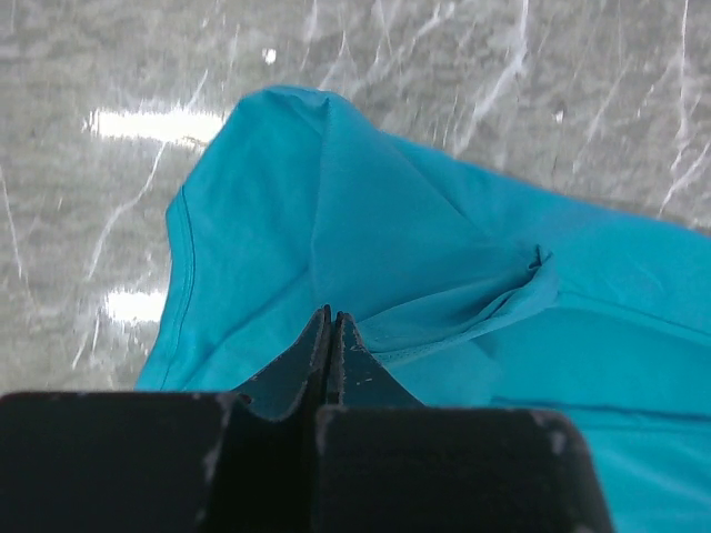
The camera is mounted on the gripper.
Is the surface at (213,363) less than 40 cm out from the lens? yes
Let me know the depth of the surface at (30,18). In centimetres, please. 21.0 cm
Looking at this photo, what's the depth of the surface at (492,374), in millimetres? 294 mm
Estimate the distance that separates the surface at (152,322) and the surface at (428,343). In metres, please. 0.162 m
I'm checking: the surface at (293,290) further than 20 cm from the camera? yes
